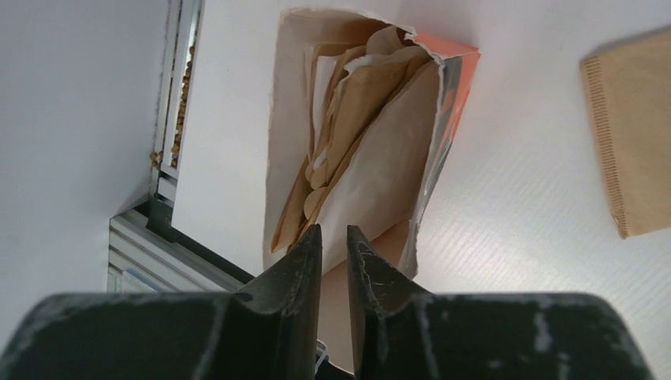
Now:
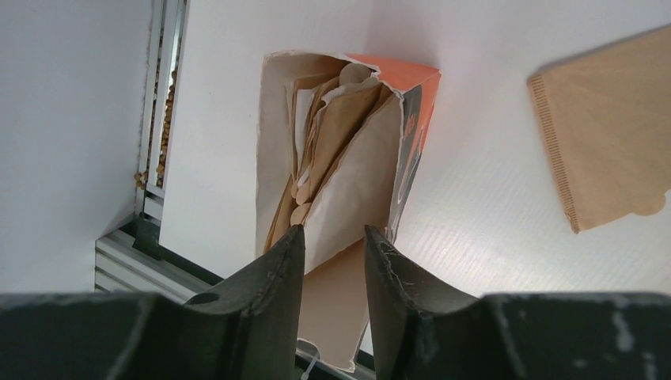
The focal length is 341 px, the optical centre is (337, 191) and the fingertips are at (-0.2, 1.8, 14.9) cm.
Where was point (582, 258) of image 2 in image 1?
[628, 267]
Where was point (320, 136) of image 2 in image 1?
[340, 111]
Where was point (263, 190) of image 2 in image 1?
[275, 170]
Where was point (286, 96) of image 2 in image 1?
[304, 63]
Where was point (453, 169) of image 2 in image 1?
[487, 161]
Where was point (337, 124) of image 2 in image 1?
[360, 100]
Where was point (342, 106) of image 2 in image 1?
[367, 79]
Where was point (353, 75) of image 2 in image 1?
[381, 45]
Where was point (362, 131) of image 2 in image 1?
[388, 110]
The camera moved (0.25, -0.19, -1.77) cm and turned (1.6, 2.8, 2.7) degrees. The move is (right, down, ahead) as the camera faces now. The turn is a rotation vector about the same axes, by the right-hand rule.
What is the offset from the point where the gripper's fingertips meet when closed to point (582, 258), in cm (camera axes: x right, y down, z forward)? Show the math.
Same point in image 1: (628, 267)
Lens distortion: small
Corrected for the turn = (628, 267) rotated by (-1.6, -2.8, -2.7) degrees = (605, 261)
Shift in x = 605 - 582 = 23 px
Pixels from centre = 605 - 337 = 268 px
Depth = (focal length × move right - pixels from centre × move ahead) / shift = (341 × 0.25 - 268 × (-1.77)) / 23 = (85.25 - (-474.36)) / 23 = 559.61 / 23 = 24.3 cm
Right of the camera ≈ 17.7 cm
Down from the camera ≈ 4.8 cm
Offset = (right, down, depth) - fingertips = (17.7, 4.8, 24.3) - (-0.2, 1.8, 14.9) = (17.9, 3.0, 9.4) cm
Between the fingers? no
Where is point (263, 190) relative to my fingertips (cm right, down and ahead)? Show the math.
Same point in image 1: (275, 170)
Lens distortion: small
Corrected for the turn = (275, 170) rotated by (-1.6, -2.8, -2.7) degrees = (257, 183)
Shift in y = 183 - 190 = -7 px, too small to triangulate
Depth by eye ≈ 15.0 cm
Right of the camera = (x - centre x) × depth / focal length = (263 - 337) × 15.0 / 341 = -3.3 cm
Down from the camera = (y - centre y) × depth / focal length = (190 - 191) × 15.0 / 341 = 0.0 cm
Offset = (right, down, depth) - fingertips = (-3.3, 0.0, 15.0) - (-0.2, 1.8, 14.9) = (-3.1, -1.8, 0.1) cm
Between the fingers? maybe
